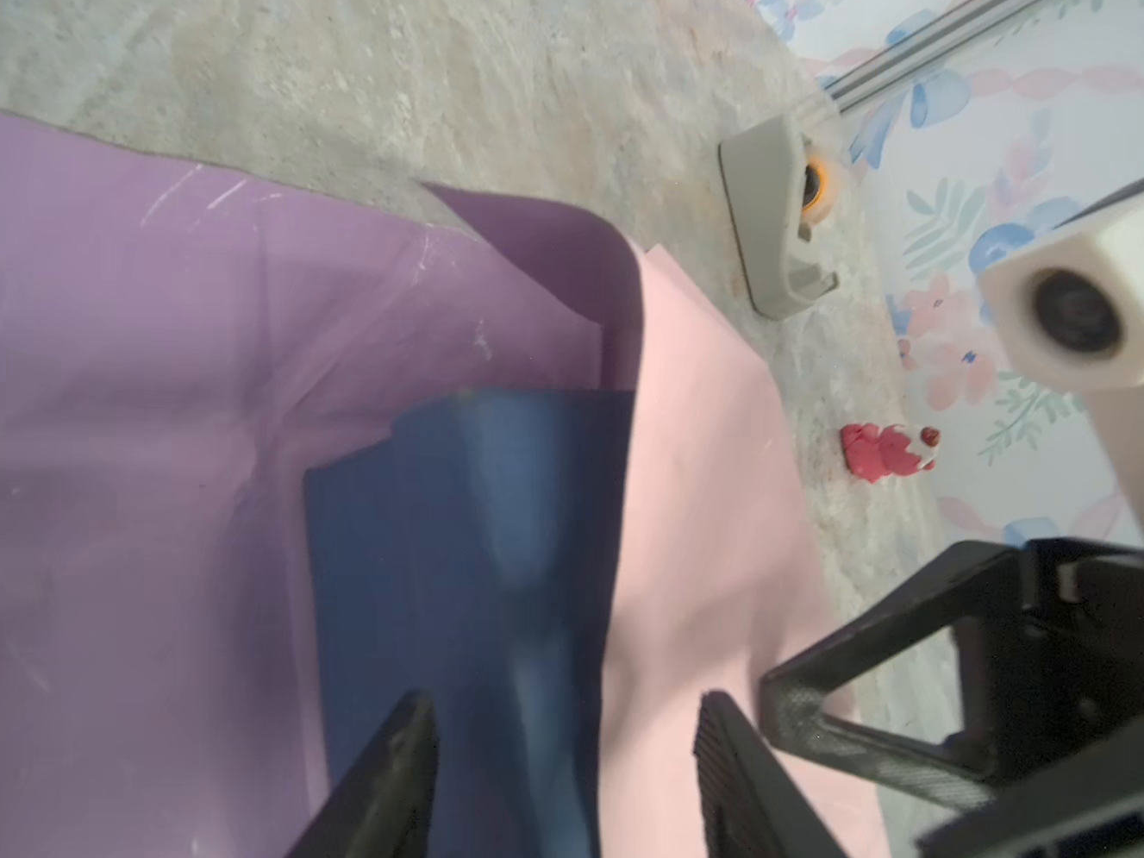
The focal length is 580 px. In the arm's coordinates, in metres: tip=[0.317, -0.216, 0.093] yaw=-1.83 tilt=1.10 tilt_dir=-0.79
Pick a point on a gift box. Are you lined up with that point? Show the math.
Gift box: at (457, 574)
Where the gripper would land, going straight down: (563, 711)
Error right in the picture ≈ -0.017 m
Error up in the picture ≈ 0.020 m
Picture right, in the arm's axes = (cos(yaw), sin(yaw)) = (cos(-1.83), sin(-1.83)) = (-0.256, -0.967)
Picture up, in the arm's axes = (-sin(yaw), cos(yaw)) = (0.967, -0.256)
Move = error right × picture right + error up × picture up = -0.017 × (-0.256, -0.967) + 0.020 × (0.967, -0.256) = (0.024, 0.011) m
Goal = tip + move = (0.317, -0.216) + (0.024, 0.011) = (0.341, -0.205) m
Length of the move = √(0.024² + 0.011²) = 0.026 m
Lined up (within 0.02 m)? 0.026 ≥ 0.02, so no
